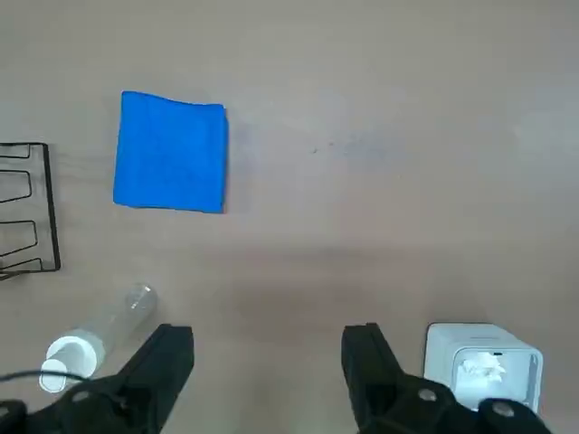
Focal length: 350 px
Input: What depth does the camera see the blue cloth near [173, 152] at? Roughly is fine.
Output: 60 cm
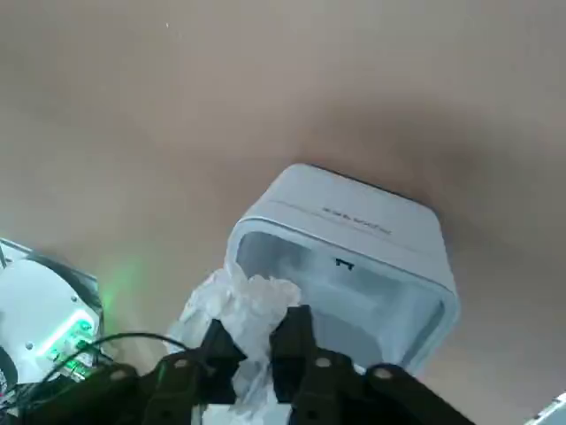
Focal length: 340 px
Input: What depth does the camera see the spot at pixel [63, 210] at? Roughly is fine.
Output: 44 cm
